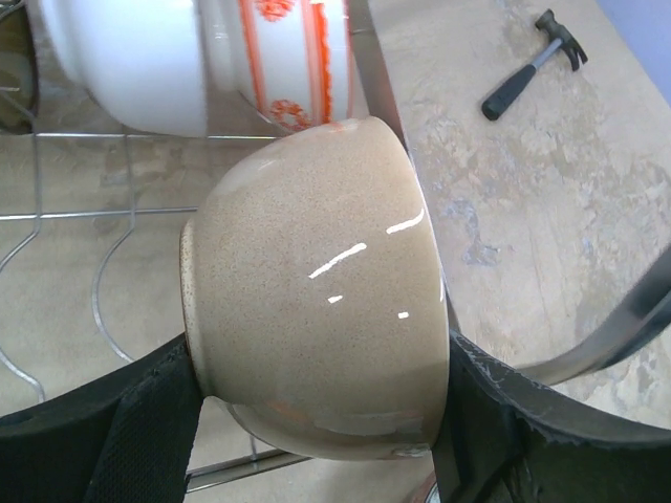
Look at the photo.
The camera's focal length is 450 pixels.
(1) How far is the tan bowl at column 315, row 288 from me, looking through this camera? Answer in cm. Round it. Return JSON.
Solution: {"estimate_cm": 10}
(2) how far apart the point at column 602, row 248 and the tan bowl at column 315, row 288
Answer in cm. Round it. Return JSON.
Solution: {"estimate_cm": 36}
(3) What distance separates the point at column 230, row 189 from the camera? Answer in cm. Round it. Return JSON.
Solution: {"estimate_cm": 12}
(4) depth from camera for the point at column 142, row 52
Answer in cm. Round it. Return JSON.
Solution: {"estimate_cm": 17}
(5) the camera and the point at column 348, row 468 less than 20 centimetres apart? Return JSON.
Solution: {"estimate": false}
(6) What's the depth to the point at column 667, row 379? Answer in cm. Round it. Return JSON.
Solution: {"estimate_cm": 35}
